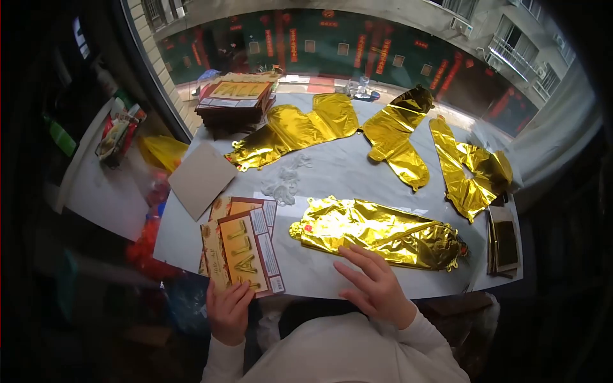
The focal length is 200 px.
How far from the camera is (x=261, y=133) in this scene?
0.516 meters

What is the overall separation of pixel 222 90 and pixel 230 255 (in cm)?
44.9

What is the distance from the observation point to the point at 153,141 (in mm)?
688

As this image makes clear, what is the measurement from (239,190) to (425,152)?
529 mm

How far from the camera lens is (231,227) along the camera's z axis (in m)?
0.413

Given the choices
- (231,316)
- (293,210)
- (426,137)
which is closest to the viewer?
(231,316)

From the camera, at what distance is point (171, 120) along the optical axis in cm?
70.7

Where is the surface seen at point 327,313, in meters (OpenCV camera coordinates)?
(0.038, 0.287, 0.454)

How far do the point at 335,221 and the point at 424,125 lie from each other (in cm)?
47.4

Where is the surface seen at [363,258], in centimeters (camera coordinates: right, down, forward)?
(7.8, 8.6, 29.2)

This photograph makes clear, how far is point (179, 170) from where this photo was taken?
461 mm

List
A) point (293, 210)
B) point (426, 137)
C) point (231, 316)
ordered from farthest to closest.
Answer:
point (426, 137), point (293, 210), point (231, 316)

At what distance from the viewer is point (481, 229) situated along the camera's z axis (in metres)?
0.424

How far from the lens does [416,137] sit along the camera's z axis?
0.528 m

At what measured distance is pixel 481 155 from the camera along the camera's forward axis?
1.503 ft

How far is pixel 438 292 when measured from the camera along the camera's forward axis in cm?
35.9

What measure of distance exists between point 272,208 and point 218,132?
0.300 metres

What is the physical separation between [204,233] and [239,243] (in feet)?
0.310

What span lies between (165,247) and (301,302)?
1.311ft

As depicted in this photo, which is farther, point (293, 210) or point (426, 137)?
point (426, 137)

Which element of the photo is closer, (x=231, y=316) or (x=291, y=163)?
(x=231, y=316)

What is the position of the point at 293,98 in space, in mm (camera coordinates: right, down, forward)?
(-63, -342, 576)

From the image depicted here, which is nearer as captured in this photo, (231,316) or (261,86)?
(231,316)
